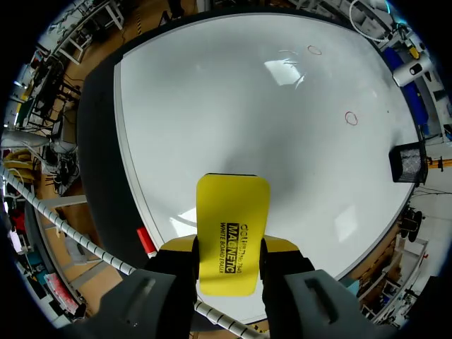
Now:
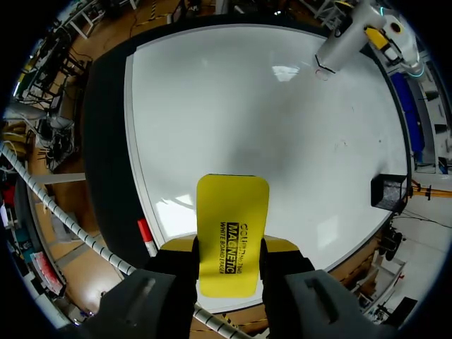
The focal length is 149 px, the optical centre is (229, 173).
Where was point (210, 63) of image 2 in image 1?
[196, 59]
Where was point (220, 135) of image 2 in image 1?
[215, 127]
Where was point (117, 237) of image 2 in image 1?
[120, 250]
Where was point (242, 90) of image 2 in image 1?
[233, 79]
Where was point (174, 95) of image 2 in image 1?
[163, 94]
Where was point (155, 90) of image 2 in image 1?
[144, 93]
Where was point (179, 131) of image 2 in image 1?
[171, 129]
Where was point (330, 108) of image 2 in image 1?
[329, 86]
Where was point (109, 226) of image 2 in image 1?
[111, 238]
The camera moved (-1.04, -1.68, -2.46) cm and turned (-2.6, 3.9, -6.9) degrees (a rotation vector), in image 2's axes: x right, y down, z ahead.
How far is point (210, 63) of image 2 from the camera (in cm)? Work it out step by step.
In image 1: (196, 59)
Lens distortion: too large to triangulate
Depth by eye ~ 20.0 cm
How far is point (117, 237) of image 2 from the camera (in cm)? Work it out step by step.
In image 1: (120, 250)
Lens distortion: too large to triangulate
Depth by eye ~ 19.5 cm
